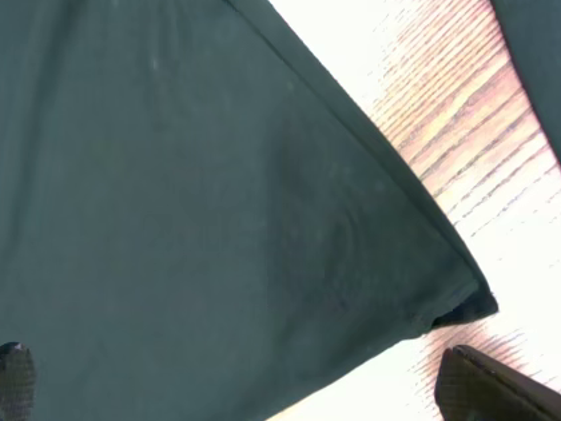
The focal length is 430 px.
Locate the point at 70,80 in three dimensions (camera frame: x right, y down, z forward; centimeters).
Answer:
(-12.8, -7.9, 25.1)

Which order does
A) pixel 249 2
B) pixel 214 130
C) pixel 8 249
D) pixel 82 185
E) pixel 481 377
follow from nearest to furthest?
1. pixel 481 377
2. pixel 249 2
3. pixel 214 130
4. pixel 82 185
5. pixel 8 249

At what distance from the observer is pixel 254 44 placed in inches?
9.19

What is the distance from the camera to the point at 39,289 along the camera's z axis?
0.299 metres

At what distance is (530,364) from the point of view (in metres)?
0.267

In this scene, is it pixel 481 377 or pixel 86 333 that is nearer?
pixel 481 377

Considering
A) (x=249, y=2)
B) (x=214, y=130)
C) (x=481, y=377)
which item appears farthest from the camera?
(x=214, y=130)

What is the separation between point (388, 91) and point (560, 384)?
197 mm

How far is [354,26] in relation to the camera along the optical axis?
22.5 centimetres

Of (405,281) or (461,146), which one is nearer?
(461,146)

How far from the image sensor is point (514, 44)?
0.716ft

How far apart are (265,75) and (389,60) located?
0.065 meters

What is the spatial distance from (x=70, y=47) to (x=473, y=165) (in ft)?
0.780

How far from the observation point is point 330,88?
0.773 feet

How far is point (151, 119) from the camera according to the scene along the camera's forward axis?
0.827 feet

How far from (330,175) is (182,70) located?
0.339 ft

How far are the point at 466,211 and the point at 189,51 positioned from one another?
0.176 metres

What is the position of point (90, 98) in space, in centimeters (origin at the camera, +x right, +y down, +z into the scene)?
(-11.6, -6.8, 25.3)

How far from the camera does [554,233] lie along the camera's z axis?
0.799ft

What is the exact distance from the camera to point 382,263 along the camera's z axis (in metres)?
0.260

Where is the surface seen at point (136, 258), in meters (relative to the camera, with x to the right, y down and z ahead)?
(-0.096, 0.032, 0.281)

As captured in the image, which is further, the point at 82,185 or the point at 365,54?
the point at 82,185
